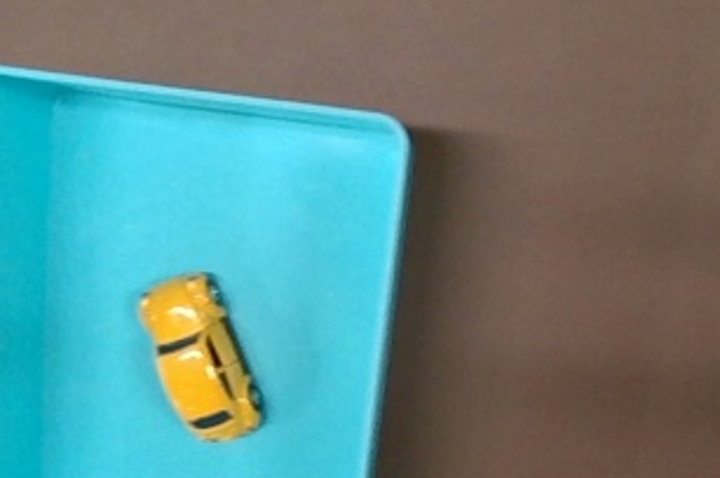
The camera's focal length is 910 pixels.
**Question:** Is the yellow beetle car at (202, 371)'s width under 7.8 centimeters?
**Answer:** yep

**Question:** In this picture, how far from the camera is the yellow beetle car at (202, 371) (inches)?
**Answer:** 21.3 inches

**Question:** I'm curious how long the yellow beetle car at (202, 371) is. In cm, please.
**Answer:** 10.4 centimeters

